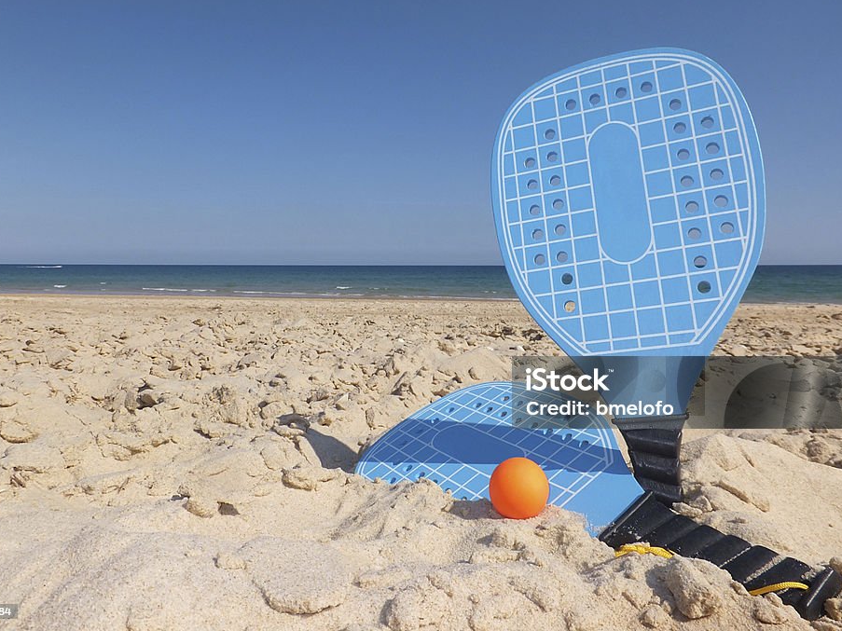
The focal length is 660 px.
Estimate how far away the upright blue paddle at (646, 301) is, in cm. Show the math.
Opposite edges: (663, 47), (663, 501)
True span ≈ 35.9 cm
Span in the image = 501 − 47 = 454 px
Depth = focal length × true span ÷ span in the image = 660 × 35.9 ÷ 454 = 52.2 cm
